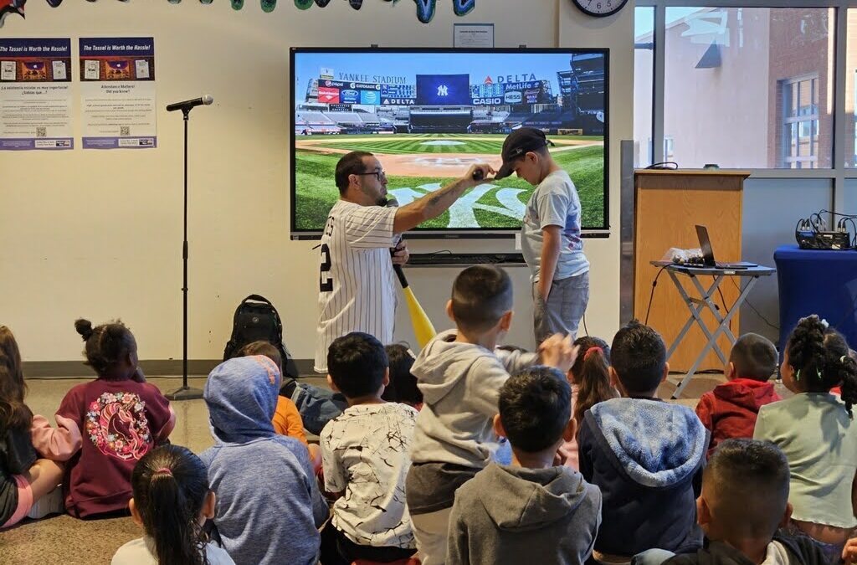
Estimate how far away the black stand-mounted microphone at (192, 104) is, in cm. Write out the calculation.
Edge pixels: (166, 110), (213, 98)
Actual span across the view ≈ 27.8 cm
Span in pixels = √((213 - 166)² + (110 - 98)²) = 49 px
Focal length ≈ 900 px
Distance from the camera = focal length · actual span / span in pixels = 900 · 27.8 / 49 = 510.6 cm
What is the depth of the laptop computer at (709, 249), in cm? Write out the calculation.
Edge pixels: (695, 225), (750, 267)
Actual span across the view ≈ 38.4 cm
Span in pixels = √((750 - 695)² + (267 - 225)²) = 69 px
Distance from the camera = focal length · actual span / span in pixels = 900 · 38.4 / 69 = 500.9 cm
